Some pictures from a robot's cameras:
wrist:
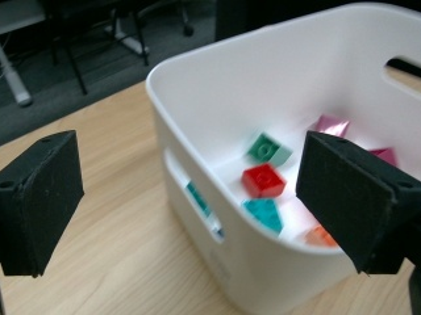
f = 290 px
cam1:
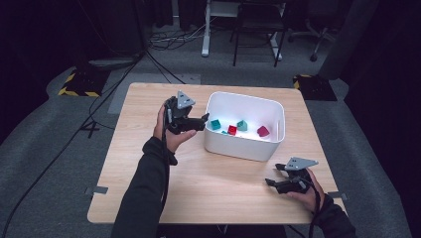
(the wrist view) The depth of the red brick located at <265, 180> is twenty-nine centimetres.
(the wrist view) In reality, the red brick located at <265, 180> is four centimetres wide.
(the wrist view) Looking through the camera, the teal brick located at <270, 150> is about thirty-one centimetres away.
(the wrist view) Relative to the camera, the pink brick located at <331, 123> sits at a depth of thirty-three centimetres.
